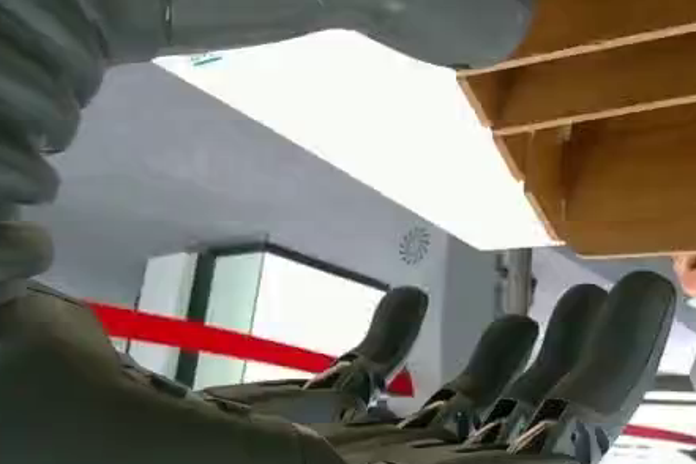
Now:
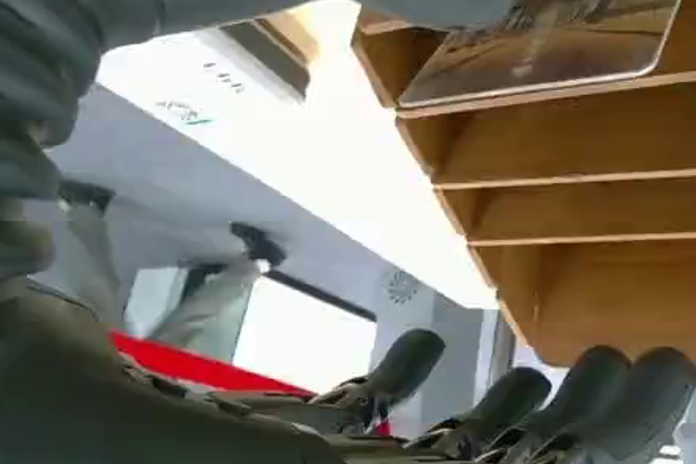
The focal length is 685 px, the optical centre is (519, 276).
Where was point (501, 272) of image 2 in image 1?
[527, 164]
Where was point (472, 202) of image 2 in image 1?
[496, 87]
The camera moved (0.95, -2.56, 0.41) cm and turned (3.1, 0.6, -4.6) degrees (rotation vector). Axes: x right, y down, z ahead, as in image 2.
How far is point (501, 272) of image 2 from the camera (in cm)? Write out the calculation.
Same point in image 1: (527, 164)
Lens distortion: small
Corrected for the turn = (527, 164) rotated by (-3.1, -0.6, 4.6) degrees = (527, 202)
Disparity in y = 202 - 272 = -70 px
Pixels from centre = 202 - 276 = -74 px
Depth = (focal length * move down - pixels from centre * move ahead) / disparity = (685 * (-2.56) - (-74) * 0.41) / (-70) = (-1753.6 - (-30.34)) / (-70) = -1723.26 / (-70) = 24.6 cm
